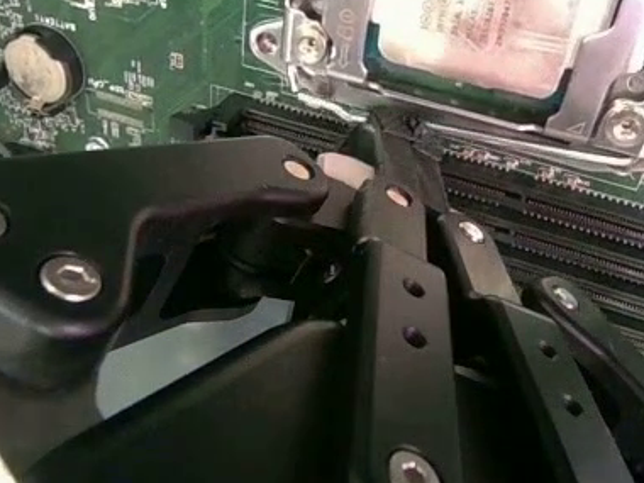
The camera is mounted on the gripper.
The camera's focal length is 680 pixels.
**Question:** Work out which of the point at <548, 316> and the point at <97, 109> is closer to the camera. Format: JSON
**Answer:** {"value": "point at <548, 316>"}

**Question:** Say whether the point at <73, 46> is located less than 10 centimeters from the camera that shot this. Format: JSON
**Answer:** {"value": false}

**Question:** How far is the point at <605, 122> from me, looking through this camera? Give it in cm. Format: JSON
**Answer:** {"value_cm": 13.2}

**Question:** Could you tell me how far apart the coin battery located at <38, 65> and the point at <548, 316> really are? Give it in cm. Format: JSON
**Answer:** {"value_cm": 14.5}

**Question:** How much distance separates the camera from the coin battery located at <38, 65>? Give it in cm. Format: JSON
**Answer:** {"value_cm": 18.0}

